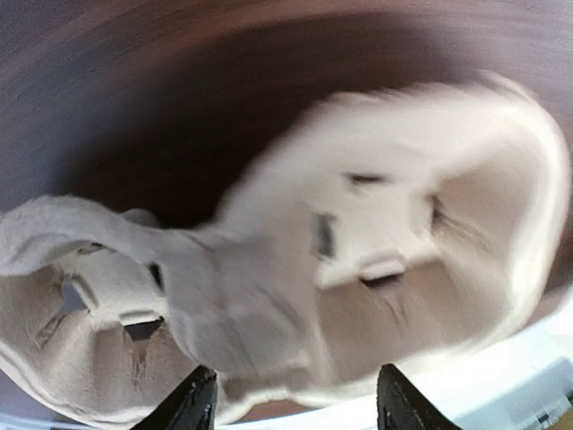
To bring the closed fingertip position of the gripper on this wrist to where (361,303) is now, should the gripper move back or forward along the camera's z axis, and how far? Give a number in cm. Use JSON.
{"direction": "forward", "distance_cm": 3.1}

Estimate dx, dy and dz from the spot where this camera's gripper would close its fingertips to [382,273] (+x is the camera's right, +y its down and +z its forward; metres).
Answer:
(0.037, -0.032, 0.031)

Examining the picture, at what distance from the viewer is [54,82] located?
0.232 ft

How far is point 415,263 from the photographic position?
12.3 cm

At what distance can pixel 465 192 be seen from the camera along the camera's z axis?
0.330ft

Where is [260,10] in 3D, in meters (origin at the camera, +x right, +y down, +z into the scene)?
(-0.010, -0.063, 0.074)

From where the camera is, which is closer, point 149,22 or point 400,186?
point 149,22

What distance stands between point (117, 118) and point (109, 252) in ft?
0.167

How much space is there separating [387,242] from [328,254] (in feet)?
0.079

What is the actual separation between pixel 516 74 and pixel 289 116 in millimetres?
98

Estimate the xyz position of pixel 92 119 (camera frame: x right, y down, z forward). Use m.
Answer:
(-0.066, -0.034, 0.080)

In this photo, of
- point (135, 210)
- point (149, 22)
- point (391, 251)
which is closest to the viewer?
point (149, 22)

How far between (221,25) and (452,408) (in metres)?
0.350

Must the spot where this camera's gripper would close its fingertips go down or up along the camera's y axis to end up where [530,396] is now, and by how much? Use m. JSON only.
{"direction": "down", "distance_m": 0.216}

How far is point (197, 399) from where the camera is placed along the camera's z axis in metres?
0.074

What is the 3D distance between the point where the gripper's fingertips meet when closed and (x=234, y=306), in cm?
3.3

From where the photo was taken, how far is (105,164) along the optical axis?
0.289 ft

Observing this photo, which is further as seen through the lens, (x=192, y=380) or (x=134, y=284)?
(x=134, y=284)

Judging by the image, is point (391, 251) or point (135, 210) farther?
point (391, 251)

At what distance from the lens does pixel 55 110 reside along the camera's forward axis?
0.075m

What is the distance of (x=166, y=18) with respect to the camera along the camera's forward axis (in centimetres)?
7.0

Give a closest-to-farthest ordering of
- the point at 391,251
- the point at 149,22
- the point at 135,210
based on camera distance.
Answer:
the point at 149,22
the point at 135,210
the point at 391,251

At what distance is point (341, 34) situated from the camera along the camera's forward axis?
0.080 meters

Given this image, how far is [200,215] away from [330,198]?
0.151 feet

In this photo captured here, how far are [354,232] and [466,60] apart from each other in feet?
0.261

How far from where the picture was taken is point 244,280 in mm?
94

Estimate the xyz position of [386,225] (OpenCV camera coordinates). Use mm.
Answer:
(35, 0, 111)
